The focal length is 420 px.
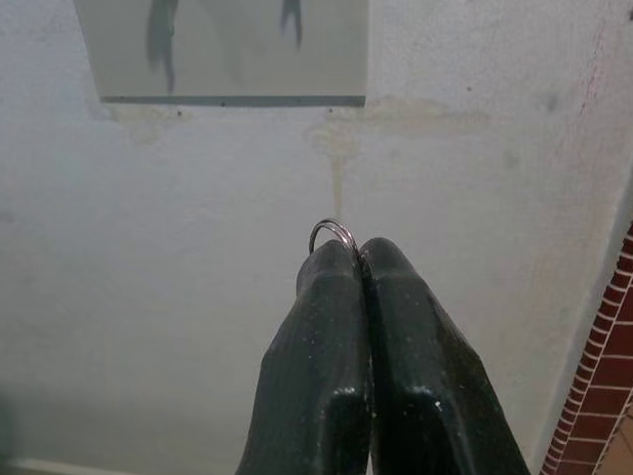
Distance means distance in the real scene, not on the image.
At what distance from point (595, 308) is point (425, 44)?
36.3cm

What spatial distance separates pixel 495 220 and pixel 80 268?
0.55m

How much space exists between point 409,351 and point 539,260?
1.547ft

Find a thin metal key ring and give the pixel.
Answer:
[332,236]

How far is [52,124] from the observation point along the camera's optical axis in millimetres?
490

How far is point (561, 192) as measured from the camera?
430 mm

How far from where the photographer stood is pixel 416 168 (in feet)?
1.44

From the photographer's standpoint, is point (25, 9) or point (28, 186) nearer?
point (25, 9)

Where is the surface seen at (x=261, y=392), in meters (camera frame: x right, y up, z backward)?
(-0.008, -0.022, -0.060)

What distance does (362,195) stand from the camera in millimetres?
464

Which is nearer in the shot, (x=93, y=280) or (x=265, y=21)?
(x=265, y=21)

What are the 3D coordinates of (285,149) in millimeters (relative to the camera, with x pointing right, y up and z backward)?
(-34, 96, -452)

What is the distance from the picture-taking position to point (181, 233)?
0.54 m

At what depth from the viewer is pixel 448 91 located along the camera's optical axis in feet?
1.30

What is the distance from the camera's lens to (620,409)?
20.71 inches

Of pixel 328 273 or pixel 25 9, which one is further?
pixel 25 9

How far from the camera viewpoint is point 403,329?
0.06 meters

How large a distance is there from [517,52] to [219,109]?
11.63 inches
